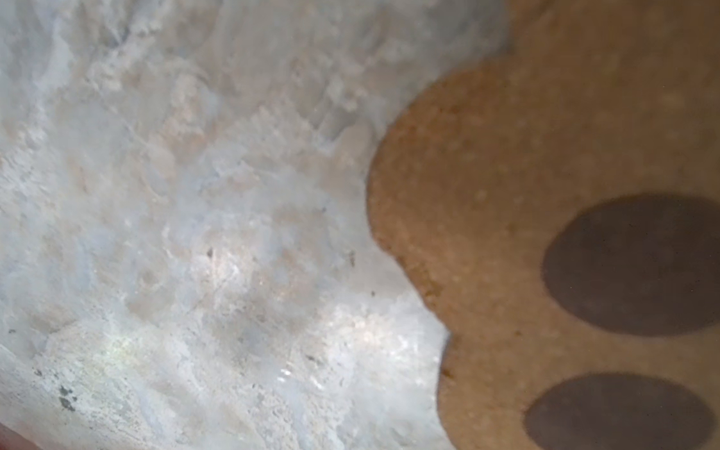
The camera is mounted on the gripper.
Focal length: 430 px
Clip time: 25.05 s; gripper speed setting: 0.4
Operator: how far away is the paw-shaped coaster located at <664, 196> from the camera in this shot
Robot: ~6.3 cm
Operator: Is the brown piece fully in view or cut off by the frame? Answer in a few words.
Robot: Cut off by the frame
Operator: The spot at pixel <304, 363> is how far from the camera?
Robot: ~9.5 cm
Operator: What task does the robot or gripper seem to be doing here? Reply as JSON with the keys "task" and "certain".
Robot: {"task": "unclear, possibly approaching or handling a flat brown piece with a scalloped edge", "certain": false}
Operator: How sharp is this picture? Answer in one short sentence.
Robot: The picture is somewhat blurry and soft, with little fine detail on the brown piece.
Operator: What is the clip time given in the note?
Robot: The clip time is 25.05 s.
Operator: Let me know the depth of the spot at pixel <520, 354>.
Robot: ~7.6 cm
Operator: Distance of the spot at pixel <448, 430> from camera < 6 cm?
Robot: no
